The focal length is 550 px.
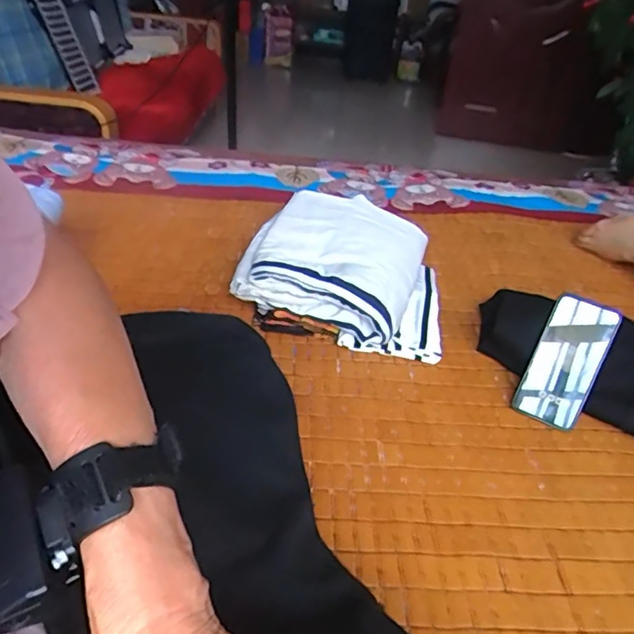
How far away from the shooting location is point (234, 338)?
60.1 cm

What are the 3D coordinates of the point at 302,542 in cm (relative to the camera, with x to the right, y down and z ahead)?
(-1.2, 18.5, 44.8)

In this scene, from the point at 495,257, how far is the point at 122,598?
938 millimetres

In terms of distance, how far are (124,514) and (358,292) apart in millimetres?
515

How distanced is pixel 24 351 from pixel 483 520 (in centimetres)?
49.2

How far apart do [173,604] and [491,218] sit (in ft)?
3.298

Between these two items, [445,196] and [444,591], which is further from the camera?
[445,196]

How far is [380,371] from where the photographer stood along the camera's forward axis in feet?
2.478

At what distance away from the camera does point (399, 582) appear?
1.694ft

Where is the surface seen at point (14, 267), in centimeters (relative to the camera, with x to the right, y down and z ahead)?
(-14.6, -2.4, 26.4)

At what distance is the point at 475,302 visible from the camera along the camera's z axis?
3.020 feet

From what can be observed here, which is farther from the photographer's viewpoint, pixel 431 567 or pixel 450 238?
pixel 450 238

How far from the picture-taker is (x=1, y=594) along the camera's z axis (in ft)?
0.783

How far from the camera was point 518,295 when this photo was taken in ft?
2.715

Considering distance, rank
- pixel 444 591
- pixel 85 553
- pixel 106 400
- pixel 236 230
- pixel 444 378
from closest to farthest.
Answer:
1. pixel 85 553
2. pixel 106 400
3. pixel 444 591
4. pixel 444 378
5. pixel 236 230

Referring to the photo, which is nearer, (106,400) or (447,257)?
(106,400)

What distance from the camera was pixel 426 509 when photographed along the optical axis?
23.05 inches

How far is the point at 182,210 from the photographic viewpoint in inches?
42.50

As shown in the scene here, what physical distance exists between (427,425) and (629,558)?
0.806 ft

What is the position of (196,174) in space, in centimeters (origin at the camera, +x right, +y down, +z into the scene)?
(-27.0, -31.8, 122.5)

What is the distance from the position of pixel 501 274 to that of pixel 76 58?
2.271m

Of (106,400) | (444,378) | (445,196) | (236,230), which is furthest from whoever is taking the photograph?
(445,196)

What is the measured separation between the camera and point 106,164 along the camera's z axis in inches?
46.72
